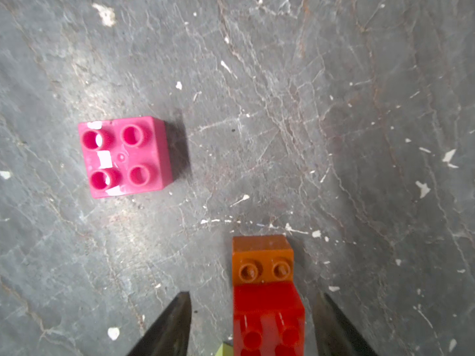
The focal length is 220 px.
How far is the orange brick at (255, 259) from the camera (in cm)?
11.2
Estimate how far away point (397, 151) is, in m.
0.132
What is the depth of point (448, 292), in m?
0.150
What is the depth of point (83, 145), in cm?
9.4
